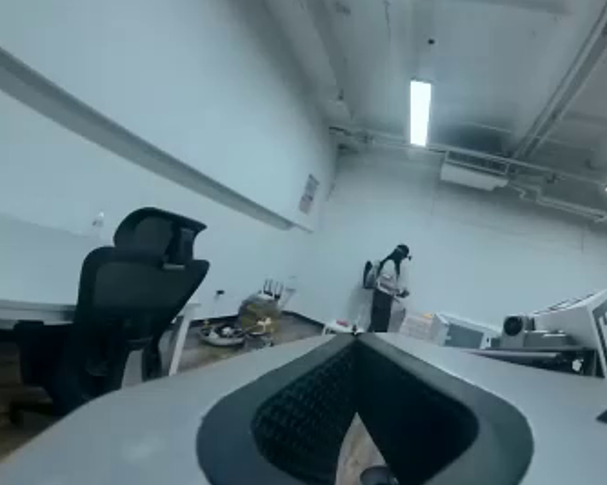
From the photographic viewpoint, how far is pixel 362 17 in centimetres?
197.7

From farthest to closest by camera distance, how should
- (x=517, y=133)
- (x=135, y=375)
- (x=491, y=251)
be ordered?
(x=491, y=251), (x=517, y=133), (x=135, y=375)

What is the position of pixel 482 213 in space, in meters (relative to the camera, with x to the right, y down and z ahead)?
(2.744, -0.386, 3.662)

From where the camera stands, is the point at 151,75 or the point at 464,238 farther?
the point at 464,238

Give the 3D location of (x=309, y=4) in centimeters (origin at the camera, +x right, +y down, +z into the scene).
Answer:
(-1.4, -200.3, 181.6)

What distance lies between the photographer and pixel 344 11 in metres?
1.984

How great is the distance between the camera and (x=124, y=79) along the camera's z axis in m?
1.367

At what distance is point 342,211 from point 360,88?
6.666 feet

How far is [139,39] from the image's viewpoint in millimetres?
1306

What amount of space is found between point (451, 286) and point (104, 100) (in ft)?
14.262

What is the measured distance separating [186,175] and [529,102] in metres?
3.579

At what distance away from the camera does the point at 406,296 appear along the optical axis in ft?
12.366

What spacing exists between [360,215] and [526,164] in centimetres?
255.5

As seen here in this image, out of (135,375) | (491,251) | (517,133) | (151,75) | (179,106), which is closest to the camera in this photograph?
(135,375)

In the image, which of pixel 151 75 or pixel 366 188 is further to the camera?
pixel 366 188

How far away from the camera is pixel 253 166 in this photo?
274.7 cm

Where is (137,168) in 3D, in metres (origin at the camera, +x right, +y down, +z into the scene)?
(-1.187, -0.488, 1.787)

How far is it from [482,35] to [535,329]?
2757 millimetres

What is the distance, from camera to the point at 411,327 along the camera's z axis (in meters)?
3.031

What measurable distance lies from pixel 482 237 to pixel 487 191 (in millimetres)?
757

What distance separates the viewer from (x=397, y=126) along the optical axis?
3573mm

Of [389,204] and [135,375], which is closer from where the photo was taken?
[135,375]

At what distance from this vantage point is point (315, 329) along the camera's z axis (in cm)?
412.4
